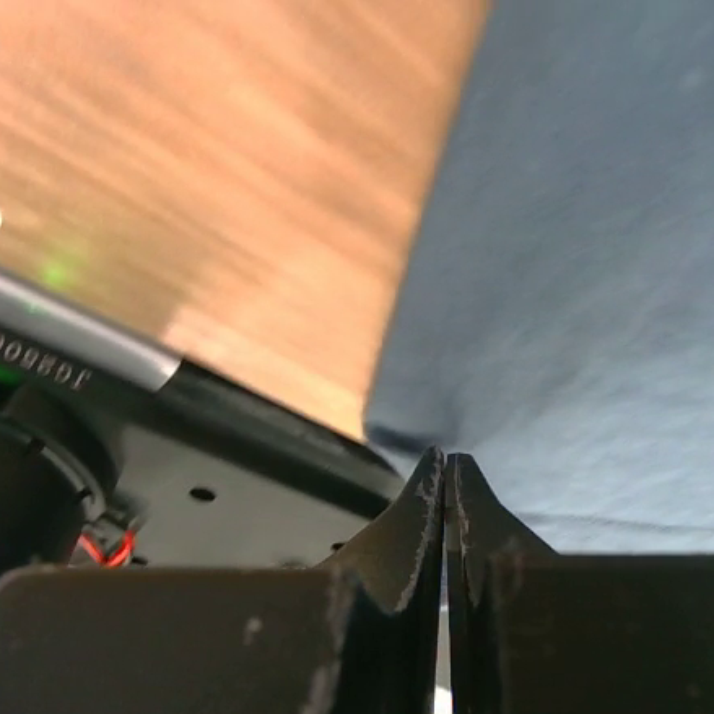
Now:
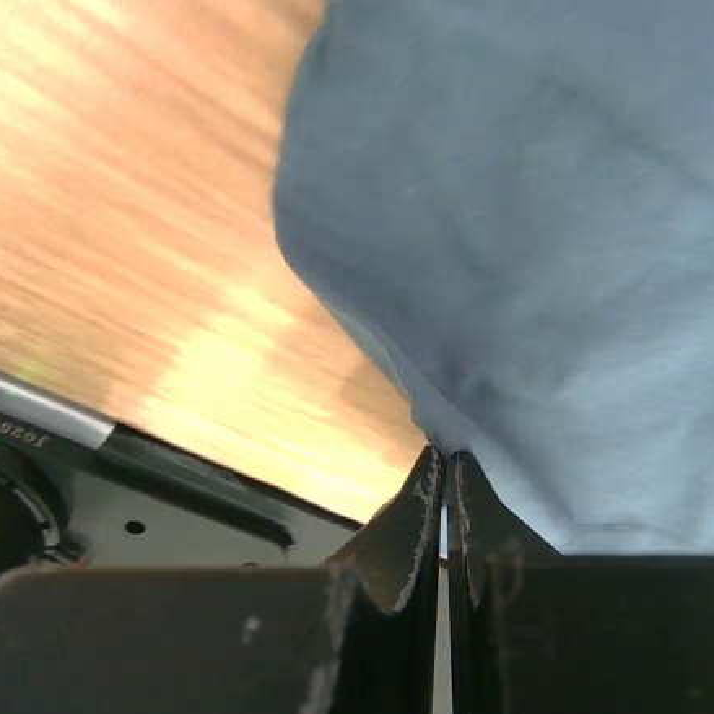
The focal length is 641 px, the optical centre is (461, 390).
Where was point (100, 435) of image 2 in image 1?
[160, 374]
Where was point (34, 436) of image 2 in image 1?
[71, 373]
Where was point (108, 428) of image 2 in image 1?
[171, 366]
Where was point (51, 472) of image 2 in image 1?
[92, 415]
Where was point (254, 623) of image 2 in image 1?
on the gripper
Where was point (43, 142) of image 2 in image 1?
out of view
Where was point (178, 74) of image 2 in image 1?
out of view
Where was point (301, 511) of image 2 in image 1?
hidden
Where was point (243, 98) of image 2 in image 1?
out of view
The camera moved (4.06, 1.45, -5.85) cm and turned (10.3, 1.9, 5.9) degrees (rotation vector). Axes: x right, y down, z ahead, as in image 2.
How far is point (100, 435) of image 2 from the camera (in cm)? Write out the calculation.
Match in image 1: (160, 374)
Lens distortion: small
Corrected for the turn = (160, 374) rotated by (-10.3, -1.9, -5.9) degrees = (134, 524)
Parallax in y = 524 − 435 = 89 px
Pixels from centre = 524 − 390 = 134 px
Depth = (focal length × move down − pixels from centre × move ahead) / parallax = (641 × 1.45 − 134 × (-5.85)) / 89 = (929.45 − (-783.9)) / 89 = 1713.35 / 89 = 19.3 cm
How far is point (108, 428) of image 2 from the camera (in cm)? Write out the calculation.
Match in image 1: (171, 366)
Lens distortion: small
Corrected for the turn = (171, 366) rotated by (-10.3, -1.9, -5.9) degrees = (146, 514)
Parallax in y = 514 − 428 = 86 px
Pixels from centre = 514 − 390 = 124 px
Depth = (focal length × move down − pixels from centre × move ahead) / parallax = (641 × 1.45 − 124 × (-5.85)) / 86 = (929.45 − (-725.4)) / 86 = 1654.85 / 86 = 19.2 cm
